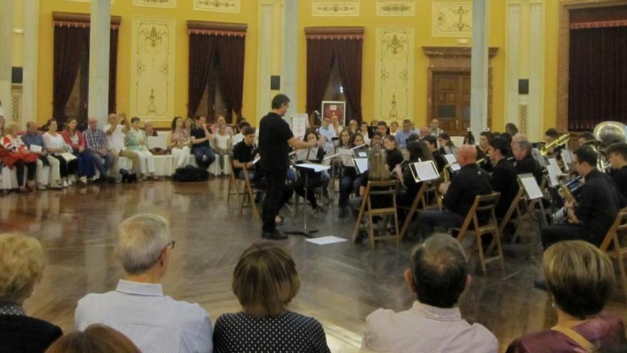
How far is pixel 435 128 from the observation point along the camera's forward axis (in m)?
13.5

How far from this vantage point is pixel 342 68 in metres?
15.6

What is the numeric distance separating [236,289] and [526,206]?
18.3 feet

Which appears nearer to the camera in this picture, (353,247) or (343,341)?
(343,341)

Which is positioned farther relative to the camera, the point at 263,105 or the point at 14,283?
the point at 263,105

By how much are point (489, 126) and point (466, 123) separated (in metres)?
0.53

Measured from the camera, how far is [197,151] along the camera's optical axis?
43.8 feet

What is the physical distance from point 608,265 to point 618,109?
523 inches

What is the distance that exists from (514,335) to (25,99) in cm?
1271

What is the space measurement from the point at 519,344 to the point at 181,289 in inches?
135

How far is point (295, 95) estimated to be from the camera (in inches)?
512

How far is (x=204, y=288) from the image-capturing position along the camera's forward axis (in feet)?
16.5

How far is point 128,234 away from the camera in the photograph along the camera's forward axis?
2.53 m

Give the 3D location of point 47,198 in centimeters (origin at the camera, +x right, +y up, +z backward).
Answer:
(-403, -33, -988)

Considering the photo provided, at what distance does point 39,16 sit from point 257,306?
13957 millimetres

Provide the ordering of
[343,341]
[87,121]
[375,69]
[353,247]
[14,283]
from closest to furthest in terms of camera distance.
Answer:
1. [14,283]
2. [343,341]
3. [353,247]
4. [87,121]
5. [375,69]

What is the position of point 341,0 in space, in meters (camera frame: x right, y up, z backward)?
(0.68, 4.25, -15.75)

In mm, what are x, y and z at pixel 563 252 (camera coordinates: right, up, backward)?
(843, -255, -2203)

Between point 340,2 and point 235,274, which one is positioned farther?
point 340,2

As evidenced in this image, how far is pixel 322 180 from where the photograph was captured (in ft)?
31.4

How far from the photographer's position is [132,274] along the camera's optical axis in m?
2.50

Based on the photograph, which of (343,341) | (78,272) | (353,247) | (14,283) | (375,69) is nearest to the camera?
(14,283)

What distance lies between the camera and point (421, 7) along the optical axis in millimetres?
15492
